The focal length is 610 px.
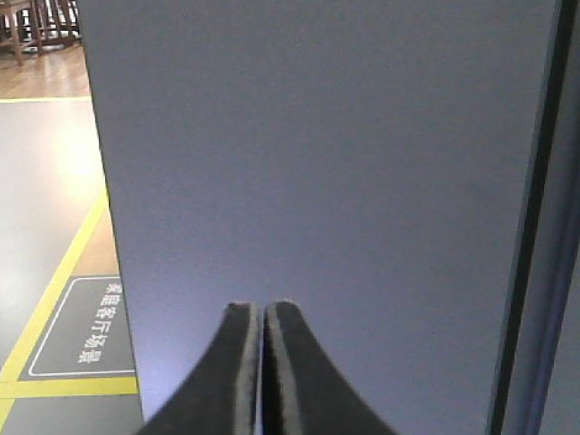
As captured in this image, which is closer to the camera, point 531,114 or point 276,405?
point 276,405

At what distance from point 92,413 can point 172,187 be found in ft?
3.500

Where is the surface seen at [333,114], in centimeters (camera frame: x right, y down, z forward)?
(3.7, -8.9, 52.7)

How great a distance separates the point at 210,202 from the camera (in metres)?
0.558

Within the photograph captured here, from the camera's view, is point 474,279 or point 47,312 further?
point 47,312

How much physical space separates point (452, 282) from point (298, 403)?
555 mm

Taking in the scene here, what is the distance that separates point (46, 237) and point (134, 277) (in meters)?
1.766

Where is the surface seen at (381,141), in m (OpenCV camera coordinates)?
(0.080, -0.067, 0.540)

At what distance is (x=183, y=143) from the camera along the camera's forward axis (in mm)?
529

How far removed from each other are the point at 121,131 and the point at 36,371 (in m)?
1.247

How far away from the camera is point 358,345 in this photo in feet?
2.110

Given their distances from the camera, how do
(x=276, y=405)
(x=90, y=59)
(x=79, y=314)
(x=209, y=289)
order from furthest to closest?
1. (x=79, y=314)
2. (x=209, y=289)
3. (x=90, y=59)
4. (x=276, y=405)

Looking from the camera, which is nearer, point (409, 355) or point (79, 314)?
point (409, 355)

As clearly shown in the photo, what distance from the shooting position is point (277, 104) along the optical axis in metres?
0.519

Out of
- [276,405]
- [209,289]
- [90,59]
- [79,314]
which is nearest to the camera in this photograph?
[276,405]

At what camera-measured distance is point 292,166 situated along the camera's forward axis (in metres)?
0.546

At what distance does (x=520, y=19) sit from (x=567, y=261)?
243 mm

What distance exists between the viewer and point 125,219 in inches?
22.05

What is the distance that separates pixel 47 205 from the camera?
244.3 cm

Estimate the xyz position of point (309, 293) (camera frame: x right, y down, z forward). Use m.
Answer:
(0.019, 0.076, 0.611)

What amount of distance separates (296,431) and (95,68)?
18.54 inches

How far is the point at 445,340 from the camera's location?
645mm

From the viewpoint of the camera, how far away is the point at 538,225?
0.592 metres
